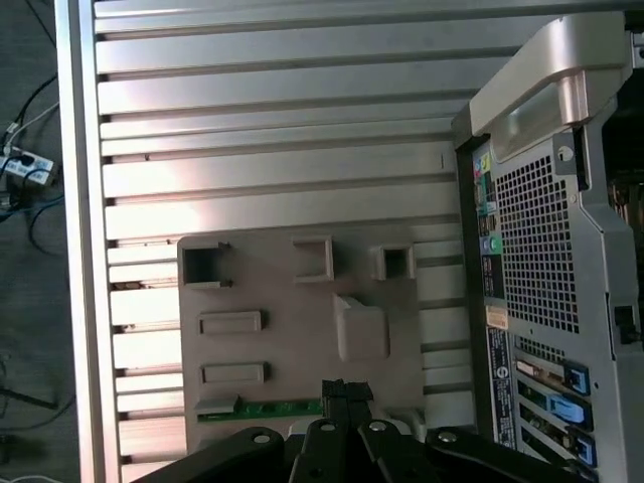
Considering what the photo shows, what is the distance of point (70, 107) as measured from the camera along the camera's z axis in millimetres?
371

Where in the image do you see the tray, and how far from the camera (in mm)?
(293,313), 363 mm

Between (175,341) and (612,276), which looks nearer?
(612,276)

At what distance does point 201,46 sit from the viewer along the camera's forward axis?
1.239ft

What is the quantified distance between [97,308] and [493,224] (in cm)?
36.1

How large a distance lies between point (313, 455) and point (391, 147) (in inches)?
12.80

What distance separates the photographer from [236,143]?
1.231 feet

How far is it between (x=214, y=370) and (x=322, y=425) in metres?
0.261

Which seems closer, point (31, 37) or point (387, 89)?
point (387, 89)

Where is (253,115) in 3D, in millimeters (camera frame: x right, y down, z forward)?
(-64, -125, 377)

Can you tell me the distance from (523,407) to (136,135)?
42.5cm

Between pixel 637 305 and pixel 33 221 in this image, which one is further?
pixel 33 221

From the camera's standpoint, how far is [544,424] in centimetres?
30.4

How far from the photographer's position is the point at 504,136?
1.016 feet

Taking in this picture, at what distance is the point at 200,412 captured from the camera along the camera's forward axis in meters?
0.335

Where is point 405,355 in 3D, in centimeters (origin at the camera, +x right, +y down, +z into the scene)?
(7.8, 9.9, 36.6)

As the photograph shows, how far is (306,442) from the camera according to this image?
0.103 metres

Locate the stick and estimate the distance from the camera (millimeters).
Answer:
[272, 407], 348 millimeters

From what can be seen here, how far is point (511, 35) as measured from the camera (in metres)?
0.384
